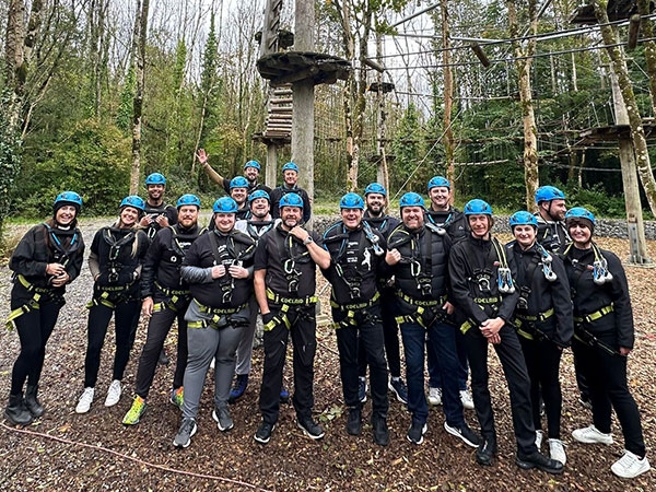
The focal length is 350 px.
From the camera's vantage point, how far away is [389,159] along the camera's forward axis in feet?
65.2

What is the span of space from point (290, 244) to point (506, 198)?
83.2 ft

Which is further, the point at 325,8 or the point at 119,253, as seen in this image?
the point at 325,8

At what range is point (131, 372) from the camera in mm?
4828

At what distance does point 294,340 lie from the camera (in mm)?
3525

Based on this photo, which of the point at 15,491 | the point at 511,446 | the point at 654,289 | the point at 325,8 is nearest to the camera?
the point at 15,491

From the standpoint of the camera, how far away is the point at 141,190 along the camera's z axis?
22641mm

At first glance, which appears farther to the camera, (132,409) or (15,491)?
(132,409)

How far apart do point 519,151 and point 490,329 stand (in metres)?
25.2

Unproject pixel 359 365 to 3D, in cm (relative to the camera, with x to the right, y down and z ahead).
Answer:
(37, 142, 415)

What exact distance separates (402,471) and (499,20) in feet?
96.8

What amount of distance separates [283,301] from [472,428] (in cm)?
242

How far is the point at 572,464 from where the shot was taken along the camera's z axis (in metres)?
3.24

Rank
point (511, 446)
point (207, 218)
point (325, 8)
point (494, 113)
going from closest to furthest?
point (511, 446) → point (325, 8) → point (207, 218) → point (494, 113)

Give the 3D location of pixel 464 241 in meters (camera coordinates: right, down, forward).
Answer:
(1.33, -0.05, 3.44)

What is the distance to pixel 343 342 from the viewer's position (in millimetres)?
3600

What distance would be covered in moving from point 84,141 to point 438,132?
74.7 feet

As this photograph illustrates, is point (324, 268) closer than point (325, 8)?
Yes

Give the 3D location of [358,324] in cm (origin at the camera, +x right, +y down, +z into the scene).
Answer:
(31, 80, 358)

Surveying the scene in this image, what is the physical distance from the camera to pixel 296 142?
5812 mm

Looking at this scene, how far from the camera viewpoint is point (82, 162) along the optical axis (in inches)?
781

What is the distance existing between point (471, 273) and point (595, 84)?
87.7 ft

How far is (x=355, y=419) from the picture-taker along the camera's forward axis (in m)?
3.66
